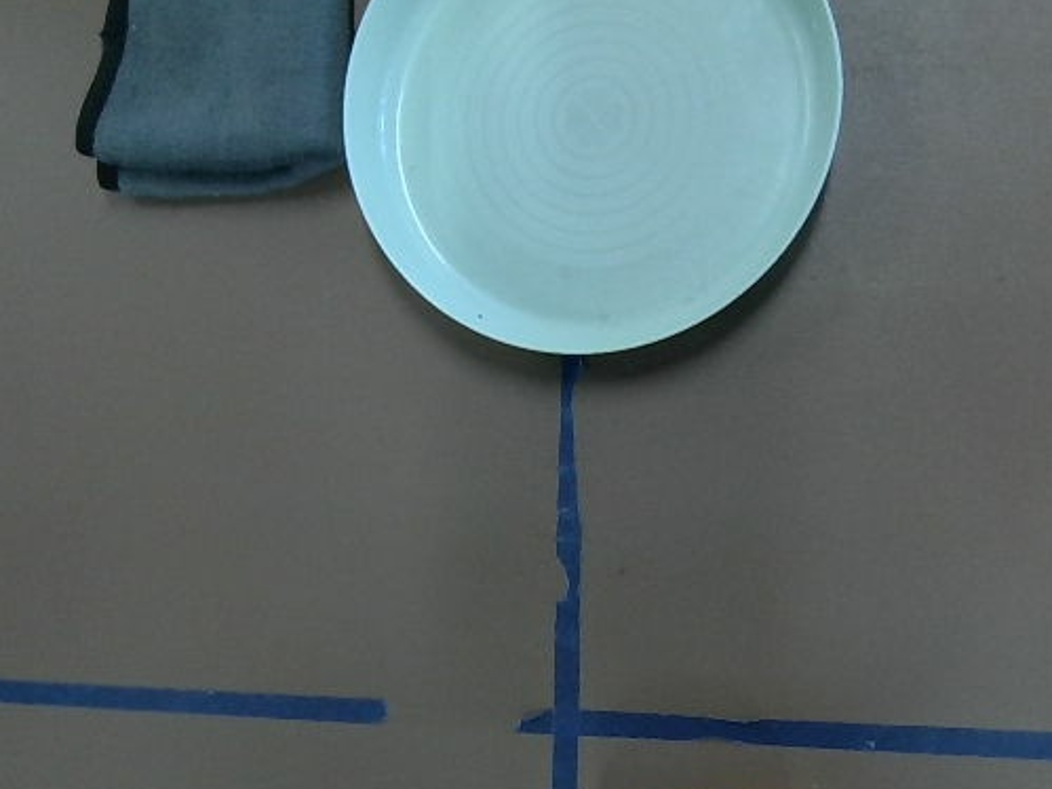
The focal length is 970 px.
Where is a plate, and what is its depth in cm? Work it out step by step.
Location: (589, 144)
Edges: (348, 157), (831, 157)
Size in pixels = 831 − 348 = 483 px
Real size ≈ 18.3 cm
Depth = focal length × real size / size in pixels = 970 × 18.3 / 483 = 36.8 cm
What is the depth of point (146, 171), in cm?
39.9
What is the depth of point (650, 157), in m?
0.373
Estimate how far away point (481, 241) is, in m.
0.381
